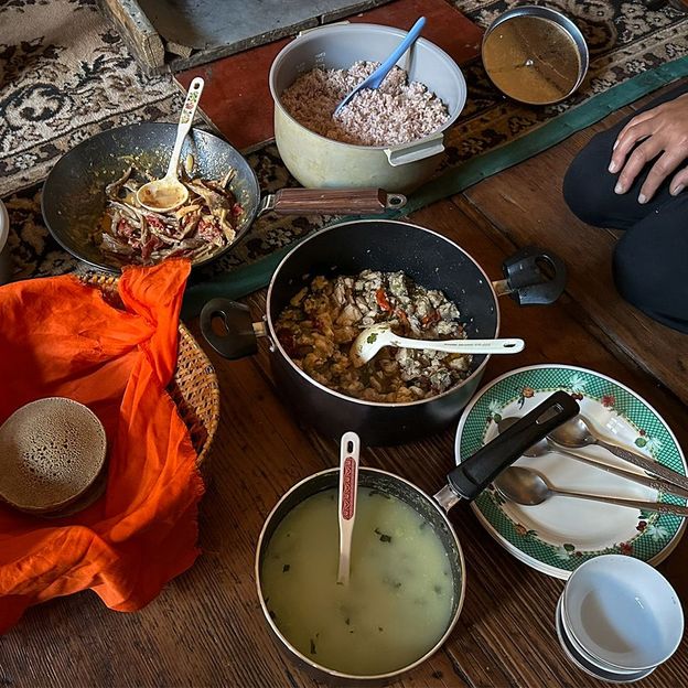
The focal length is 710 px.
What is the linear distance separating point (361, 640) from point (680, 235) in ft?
2.38

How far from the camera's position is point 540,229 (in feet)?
3.79

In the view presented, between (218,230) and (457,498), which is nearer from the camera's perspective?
(457,498)

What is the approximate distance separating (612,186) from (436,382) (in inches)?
19.1

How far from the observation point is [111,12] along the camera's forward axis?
1380mm

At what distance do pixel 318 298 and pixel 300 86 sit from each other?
446mm

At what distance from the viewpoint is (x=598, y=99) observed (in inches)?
52.9

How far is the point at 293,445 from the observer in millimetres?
908

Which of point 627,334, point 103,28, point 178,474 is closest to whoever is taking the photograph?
point 178,474

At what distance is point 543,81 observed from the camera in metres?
1.35

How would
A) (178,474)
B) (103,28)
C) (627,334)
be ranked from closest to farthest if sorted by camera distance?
1. (178,474)
2. (627,334)
3. (103,28)

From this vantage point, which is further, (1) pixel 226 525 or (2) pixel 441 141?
(2) pixel 441 141

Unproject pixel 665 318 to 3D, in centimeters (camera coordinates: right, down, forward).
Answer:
(48, -4, 105)

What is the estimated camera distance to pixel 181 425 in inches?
30.9

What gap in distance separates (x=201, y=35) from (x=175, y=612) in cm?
110

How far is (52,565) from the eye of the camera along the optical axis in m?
0.63

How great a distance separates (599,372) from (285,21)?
3.14ft

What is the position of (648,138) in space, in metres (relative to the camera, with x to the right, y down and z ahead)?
(0.46, -0.31, 1.07)

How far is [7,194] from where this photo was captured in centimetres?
114

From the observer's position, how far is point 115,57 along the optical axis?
136 centimetres

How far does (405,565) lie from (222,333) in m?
0.42

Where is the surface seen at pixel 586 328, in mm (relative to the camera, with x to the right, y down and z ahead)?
(356, -24, 1046)

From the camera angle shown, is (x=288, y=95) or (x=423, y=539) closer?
(x=423, y=539)
